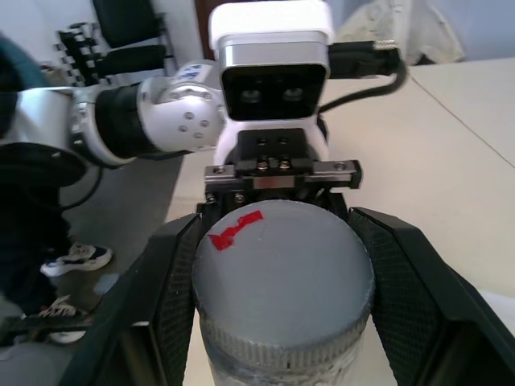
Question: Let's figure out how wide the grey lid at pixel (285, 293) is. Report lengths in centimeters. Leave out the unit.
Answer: 4.4

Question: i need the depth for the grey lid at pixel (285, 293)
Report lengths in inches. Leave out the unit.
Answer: 3.0

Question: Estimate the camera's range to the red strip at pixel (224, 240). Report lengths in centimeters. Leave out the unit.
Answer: 8.8

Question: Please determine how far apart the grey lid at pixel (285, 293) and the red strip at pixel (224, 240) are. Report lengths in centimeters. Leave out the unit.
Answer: 2.3

